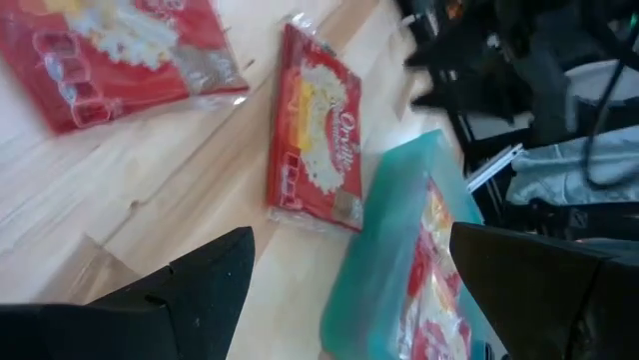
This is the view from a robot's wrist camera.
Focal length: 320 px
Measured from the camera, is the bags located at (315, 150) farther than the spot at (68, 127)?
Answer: yes
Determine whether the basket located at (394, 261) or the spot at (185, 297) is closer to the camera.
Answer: the spot at (185, 297)
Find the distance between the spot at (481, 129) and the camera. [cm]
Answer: 69.2 cm
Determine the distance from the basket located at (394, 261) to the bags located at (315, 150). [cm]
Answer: 10.9 cm
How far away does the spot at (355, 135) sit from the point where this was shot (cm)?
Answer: 31.4 cm
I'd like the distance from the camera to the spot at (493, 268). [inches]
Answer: 3.3 in
